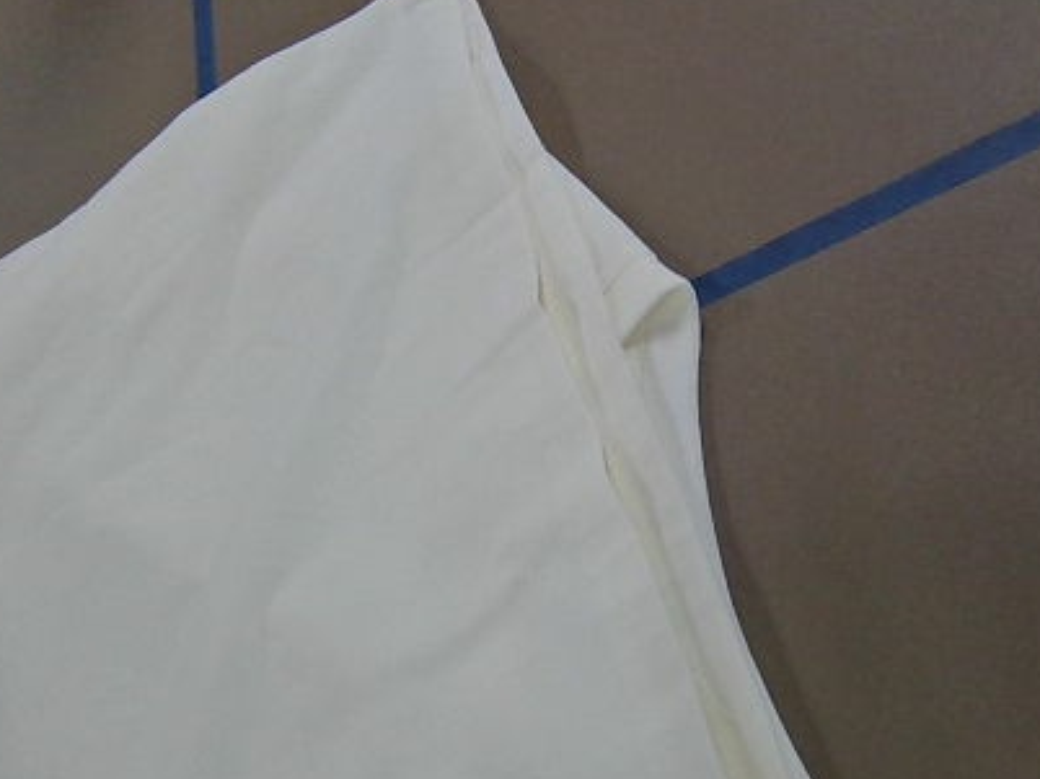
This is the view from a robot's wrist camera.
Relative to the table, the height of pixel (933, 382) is 0.0 centimeters.
